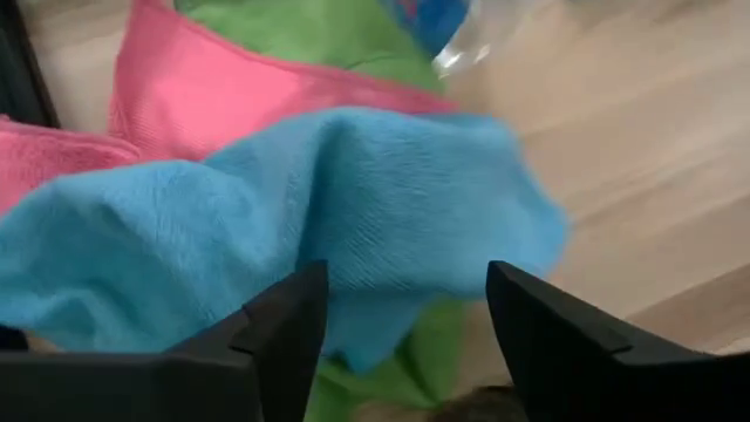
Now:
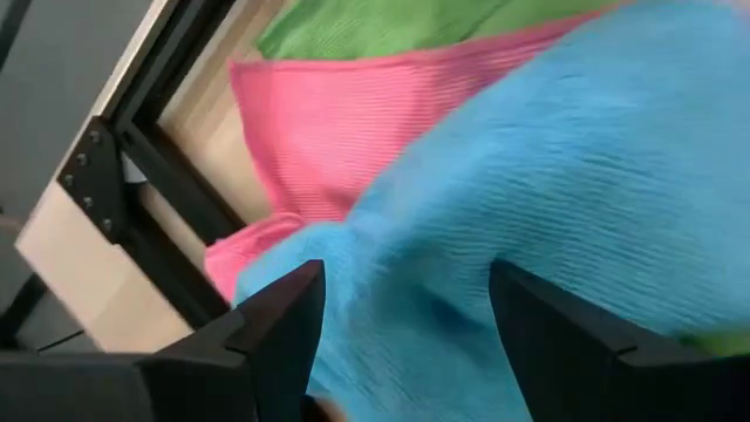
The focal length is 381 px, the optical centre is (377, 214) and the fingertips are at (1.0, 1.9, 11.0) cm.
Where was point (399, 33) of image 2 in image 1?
[300, 51]
